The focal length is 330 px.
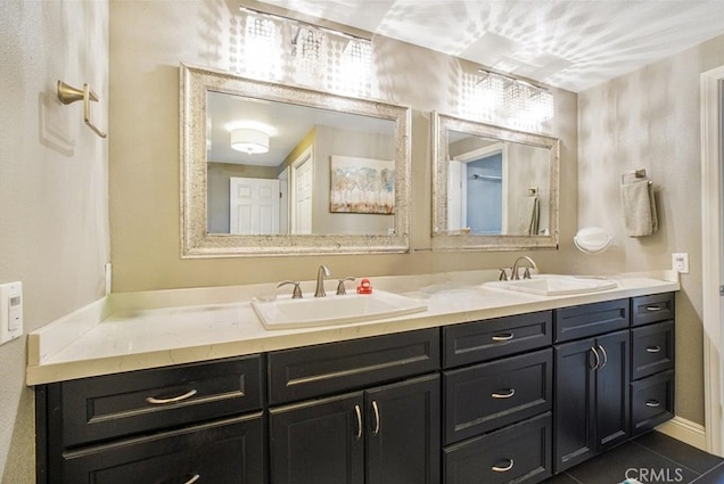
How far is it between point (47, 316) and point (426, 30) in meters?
2.05

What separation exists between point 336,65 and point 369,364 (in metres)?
1.50

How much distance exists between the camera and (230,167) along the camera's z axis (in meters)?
1.54

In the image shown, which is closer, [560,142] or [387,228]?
[387,228]

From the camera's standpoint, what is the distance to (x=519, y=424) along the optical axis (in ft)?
4.75

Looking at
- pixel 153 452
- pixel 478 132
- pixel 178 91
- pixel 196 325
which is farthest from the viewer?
pixel 478 132

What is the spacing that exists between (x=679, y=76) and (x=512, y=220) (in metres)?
1.28

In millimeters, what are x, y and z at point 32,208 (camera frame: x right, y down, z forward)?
(-776, -78, 779)

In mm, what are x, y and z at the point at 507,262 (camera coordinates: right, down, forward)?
(1015, 143, 2322)

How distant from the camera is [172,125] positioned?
1.45 meters

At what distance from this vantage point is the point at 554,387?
61.1 inches

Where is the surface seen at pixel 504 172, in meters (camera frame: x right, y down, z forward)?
(1.00, -0.49, 2.32)

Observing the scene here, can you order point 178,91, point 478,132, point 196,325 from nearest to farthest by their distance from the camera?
point 196,325
point 178,91
point 478,132

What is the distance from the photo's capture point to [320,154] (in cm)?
173

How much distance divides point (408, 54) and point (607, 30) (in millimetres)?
1114

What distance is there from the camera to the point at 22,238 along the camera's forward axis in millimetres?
738

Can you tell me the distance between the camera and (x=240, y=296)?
1538 mm

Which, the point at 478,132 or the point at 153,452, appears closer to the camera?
the point at 153,452

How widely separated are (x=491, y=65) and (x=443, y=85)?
43cm

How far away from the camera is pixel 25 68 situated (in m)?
0.75

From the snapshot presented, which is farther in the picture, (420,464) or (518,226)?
(518,226)

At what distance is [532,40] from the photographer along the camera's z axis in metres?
1.96

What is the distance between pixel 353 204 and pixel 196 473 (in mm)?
1295
